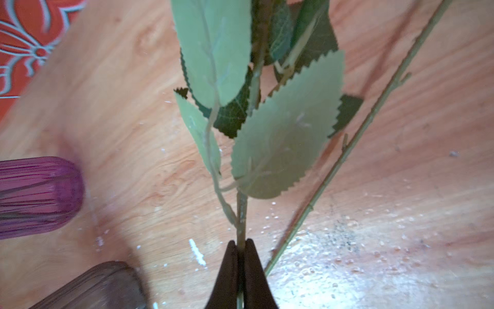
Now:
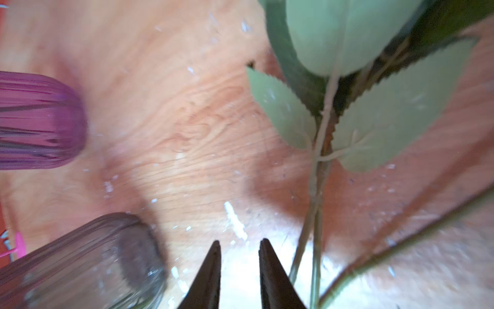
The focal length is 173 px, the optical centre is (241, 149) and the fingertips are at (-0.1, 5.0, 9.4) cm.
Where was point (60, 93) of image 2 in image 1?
[63, 168]
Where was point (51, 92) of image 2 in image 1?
[55, 168]
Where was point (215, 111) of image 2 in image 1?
[180, 176]
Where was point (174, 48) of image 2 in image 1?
[152, 135]
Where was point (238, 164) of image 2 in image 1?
[196, 210]
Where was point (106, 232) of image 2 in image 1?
[94, 282]
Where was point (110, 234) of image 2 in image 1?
[98, 282]
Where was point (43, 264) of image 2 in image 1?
out of view
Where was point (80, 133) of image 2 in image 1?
[78, 198]
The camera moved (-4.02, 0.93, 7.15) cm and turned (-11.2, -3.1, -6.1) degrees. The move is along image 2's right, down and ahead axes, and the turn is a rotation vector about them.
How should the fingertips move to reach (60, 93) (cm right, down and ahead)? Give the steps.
In image 1: (63, 168)
Lens distortion: small, but non-square pixels can throw off triangulation
Estimated depth ~ 20.3 cm
Right of the camera ~ -21.2 cm
Down from the camera ~ -6.2 cm
From the fingertips = (right, down, depth) - fingertips = (-21.2, -6.2, 20.3) - (-0.1, 5.0, 9.4) = (-21.1, -11.2, 10.9) cm
Would closing now pinch that exact spot? no
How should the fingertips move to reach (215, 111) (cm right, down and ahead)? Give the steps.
In image 1: (180, 176)
Lens distortion: small
Without the rotation = (180, 176) rotated by (11.2, 3.1, 6.1) degrees = (190, 136)
Parallax in x = 190 - 215 = -25 px
Pixels from centre = 190 - 241 = -51 px
Depth = (focal length * move right - pixels from centre * move ahead) / parallax = (173 * (-4.02) - (-51) * 7.15) / (-25) = (-695.46 - (-364.65)) / (-25) = -330.81 / (-25) = 13.2 cm
Right of the camera ~ -1.9 cm
Down from the camera ~ -2.7 cm
From the fingertips = (right, down, depth) - fingertips = (-1.9, -2.7, 13.2) - (-0.1, 5.0, 9.4) = (-1.8, -7.7, 3.8) cm
Would closing now pinch that exact spot? no
